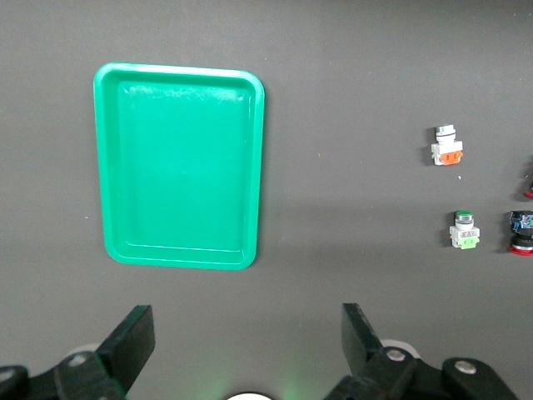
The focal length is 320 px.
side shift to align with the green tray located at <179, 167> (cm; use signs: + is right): -14.3
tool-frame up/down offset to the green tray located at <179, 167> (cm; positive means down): -9.0
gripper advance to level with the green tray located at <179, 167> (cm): 39.5
